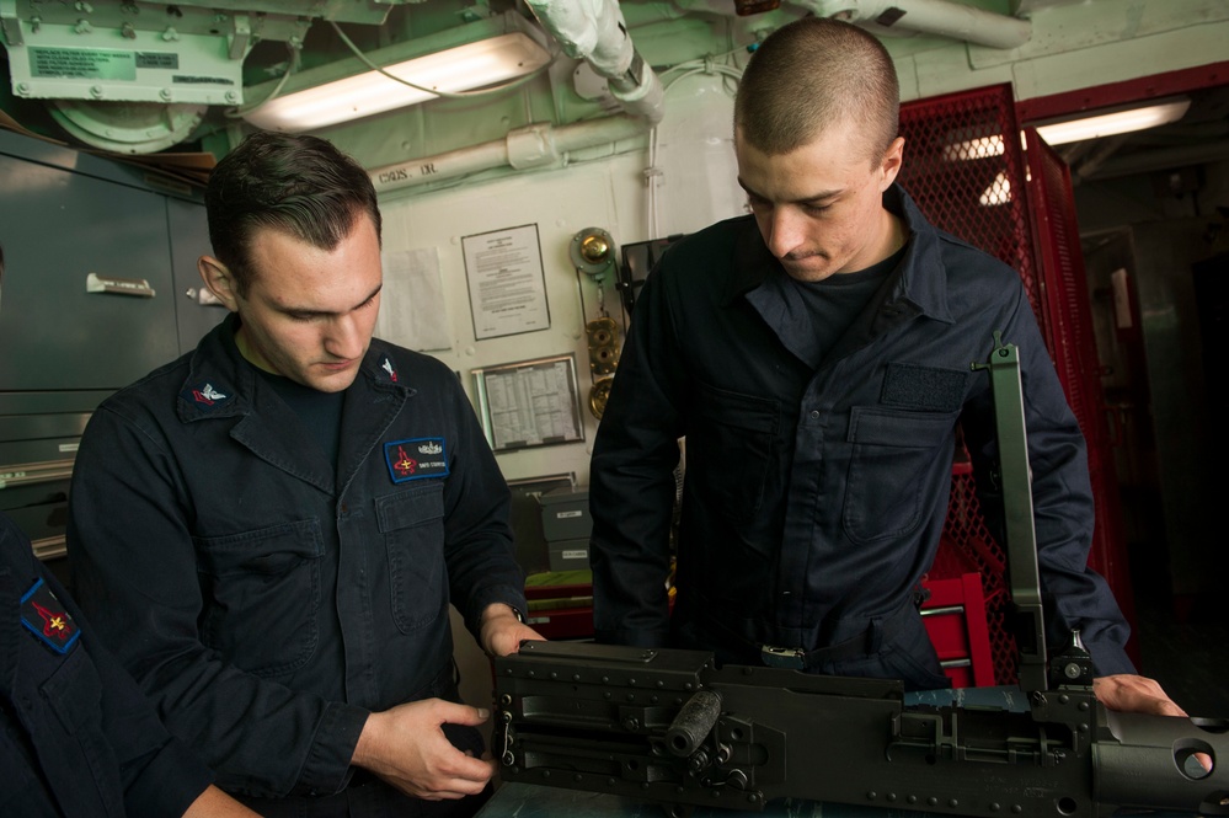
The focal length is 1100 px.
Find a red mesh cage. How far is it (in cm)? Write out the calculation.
Location: (1003, 228)
Edge pixels: (978, 90), (1013, 680)
Span in the image = sqrt((1013 - 978)**2 + (680 - 90)**2) = 591 px
Actual span ~ 122.6 cm
Depth = focal length * actual span / span in the image = 1100 * 122.6 / 591 = 228.2 cm
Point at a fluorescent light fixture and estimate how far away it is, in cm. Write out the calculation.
Location: (399, 95)
Edge pixels: (251, 122), (541, 48)
Span in the image = sqrt((541 - 251)**2 + (122 - 48)**2) = 299 px
Actual span ~ 63.6 cm
Depth = focal length * actual span / span in the image = 1100 * 63.6 / 299 = 234.0 cm
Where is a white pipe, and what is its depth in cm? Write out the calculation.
Location: (508, 153)
Edge pixels: (373, 182), (646, 123)
Span in the image = sqrt((646 - 373)**2 + (182 - 123)**2) = 279 px
Actual span ~ 62.4 cm
Depth = focal length * actual span / span in the image = 1100 * 62.4 / 279 = 246.0 cm
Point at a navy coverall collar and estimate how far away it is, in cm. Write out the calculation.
Location: (277, 420)
Edge pixels: (181, 385), (385, 427)
Span in the image = sqrt((385 - 181)**2 + (427 - 385)**2) = 208 px
Actual span ~ 25.1 cm
Depth = focal length * actual span / span in the image = 1100 * 25.1 / 208 = 132.7 cm
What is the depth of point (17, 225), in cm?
190.2
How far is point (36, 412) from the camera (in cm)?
192.0
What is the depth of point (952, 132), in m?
2.28
